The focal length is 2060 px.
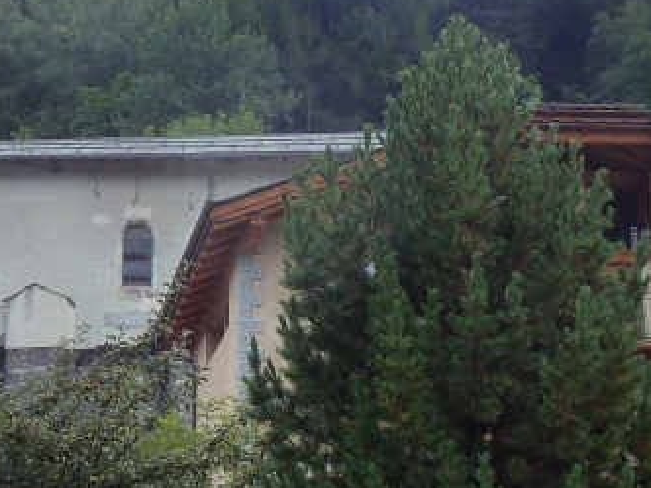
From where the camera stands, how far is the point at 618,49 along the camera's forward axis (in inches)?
2805

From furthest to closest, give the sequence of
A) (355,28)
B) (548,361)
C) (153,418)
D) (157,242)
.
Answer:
1. (355,28)
2. (157,242)
3. (153,418)
4. (548,361)

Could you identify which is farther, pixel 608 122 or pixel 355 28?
pixel 355 28

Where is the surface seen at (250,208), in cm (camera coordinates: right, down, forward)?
(-93, -43, 2536)

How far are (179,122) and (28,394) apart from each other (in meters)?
42.5

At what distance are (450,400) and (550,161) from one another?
1929mm

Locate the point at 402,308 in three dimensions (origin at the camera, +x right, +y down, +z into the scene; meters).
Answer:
(0.51, 0.43, 13.63)

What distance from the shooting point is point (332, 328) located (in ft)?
46.6

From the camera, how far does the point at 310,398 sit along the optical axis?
1413 cm

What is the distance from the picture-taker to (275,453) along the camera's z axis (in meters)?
14.0

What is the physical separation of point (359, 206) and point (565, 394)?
2.16 meters

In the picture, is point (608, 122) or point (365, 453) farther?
point (608, 122)

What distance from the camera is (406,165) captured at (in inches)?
574

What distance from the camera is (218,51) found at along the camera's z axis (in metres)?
65.8

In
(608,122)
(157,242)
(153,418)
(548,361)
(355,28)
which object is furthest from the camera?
(355,28)

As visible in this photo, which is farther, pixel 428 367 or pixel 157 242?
pixel 157 242

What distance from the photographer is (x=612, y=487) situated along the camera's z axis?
43.9ft

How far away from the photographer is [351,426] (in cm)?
1357

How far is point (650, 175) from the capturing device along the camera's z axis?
28.1m

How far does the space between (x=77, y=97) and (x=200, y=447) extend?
50415 millimetres

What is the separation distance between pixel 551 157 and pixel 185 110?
50119 mm

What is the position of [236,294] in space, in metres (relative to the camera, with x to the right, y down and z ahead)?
(-1.12, 0.64, 25.79)

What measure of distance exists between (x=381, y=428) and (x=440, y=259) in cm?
123
